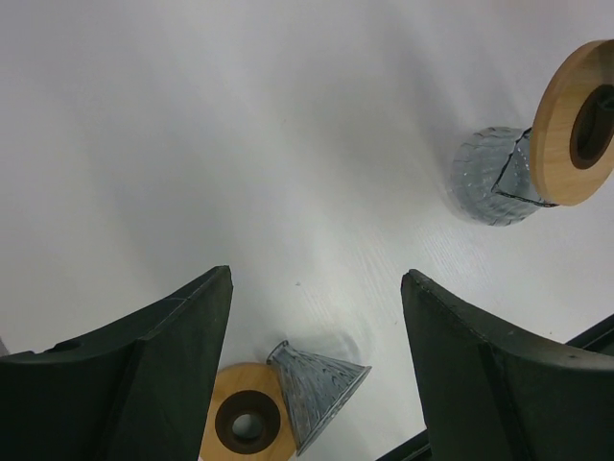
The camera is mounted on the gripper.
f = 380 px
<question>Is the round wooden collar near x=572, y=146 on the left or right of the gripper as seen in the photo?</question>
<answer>right</answer>
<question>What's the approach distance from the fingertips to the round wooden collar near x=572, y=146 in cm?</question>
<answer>14.3</answer>
